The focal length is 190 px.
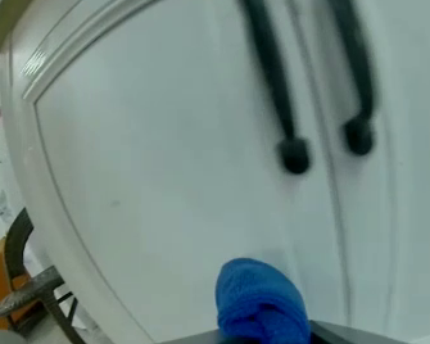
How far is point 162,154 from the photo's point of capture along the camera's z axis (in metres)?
0.14

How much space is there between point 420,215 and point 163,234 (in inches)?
7.52

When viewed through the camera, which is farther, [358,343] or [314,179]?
[314,179]

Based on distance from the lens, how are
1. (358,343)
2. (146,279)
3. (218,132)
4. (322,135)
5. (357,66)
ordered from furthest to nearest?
(146,279) → (218,132) → (322,135) → (357,66) → (358,343)

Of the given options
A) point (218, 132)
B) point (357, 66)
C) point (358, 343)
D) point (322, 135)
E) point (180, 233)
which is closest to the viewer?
point (358, 343)

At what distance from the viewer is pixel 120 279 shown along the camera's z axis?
0.19 metres

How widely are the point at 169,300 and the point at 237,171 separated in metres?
0.15

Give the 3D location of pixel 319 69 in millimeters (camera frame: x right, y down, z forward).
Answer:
(50, -58, 94)

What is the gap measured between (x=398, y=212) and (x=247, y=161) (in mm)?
104

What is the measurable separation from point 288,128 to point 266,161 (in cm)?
3.0

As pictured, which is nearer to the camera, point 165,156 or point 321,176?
point 321,176

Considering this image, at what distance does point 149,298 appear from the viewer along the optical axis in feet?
0.60

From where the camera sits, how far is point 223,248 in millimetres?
137

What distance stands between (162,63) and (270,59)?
0.242 ft

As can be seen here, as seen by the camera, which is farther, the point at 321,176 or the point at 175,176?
the point at 175,176

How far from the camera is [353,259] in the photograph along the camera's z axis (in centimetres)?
10.0

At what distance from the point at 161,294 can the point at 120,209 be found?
91 mm

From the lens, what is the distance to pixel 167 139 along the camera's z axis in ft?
0.45

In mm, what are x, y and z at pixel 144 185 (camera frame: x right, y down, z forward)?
(-52, 8, 151)

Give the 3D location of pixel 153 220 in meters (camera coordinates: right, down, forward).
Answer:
(-0.049, 0.035, 0.155)

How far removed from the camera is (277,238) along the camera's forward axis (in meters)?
0.12

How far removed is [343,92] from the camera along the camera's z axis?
0.09m

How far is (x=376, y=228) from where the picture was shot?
9.2 cm
